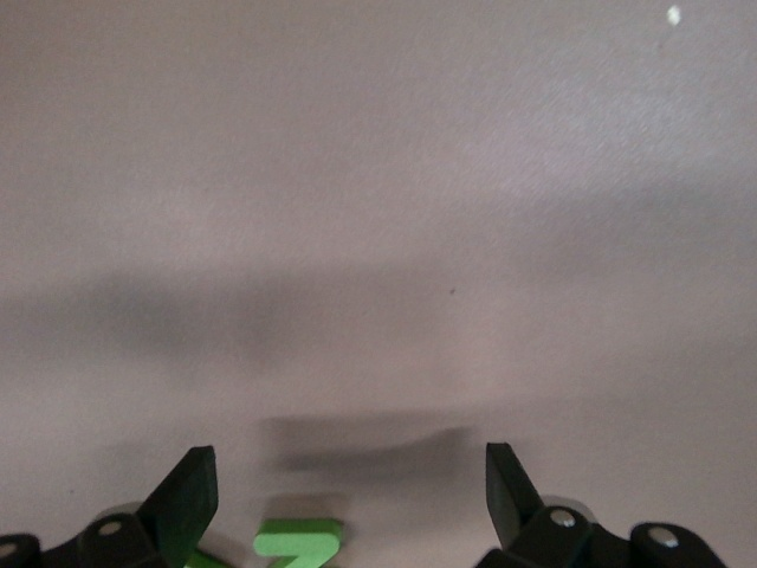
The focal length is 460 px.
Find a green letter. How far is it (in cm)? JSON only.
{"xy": [298, 541], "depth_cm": 16.5}
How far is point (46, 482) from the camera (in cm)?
17.3
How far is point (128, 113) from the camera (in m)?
0.154
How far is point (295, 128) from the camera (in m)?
0.152
